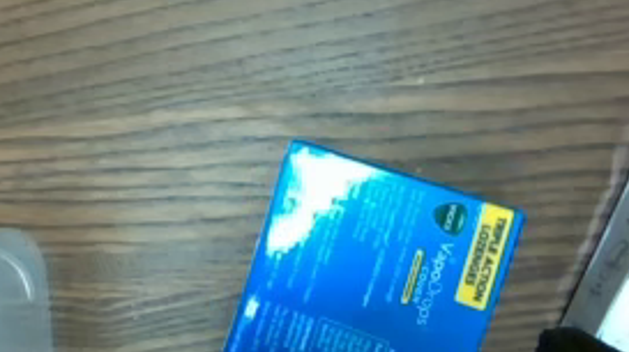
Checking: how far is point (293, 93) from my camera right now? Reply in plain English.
Point (293, 93) appears at a camera distance of 11.8 inches.
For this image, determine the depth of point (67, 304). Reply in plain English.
In this image, the depth of point (67, 304) is roughly 11.8 inches.
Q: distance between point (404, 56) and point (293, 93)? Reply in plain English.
Taking depth into account, point (404, 56) and point (293, 93) are 1.8 inches apart.
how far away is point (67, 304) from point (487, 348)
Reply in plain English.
Taking depth into account, point (487, 348) and point (67, 304) are 6.3 inches apart.
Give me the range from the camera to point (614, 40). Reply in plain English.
The camera depth at point (614, 40) is 11.8 inches.
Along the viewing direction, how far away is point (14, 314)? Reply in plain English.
From the lens, point (14, 314) is about 11.3 inches away.
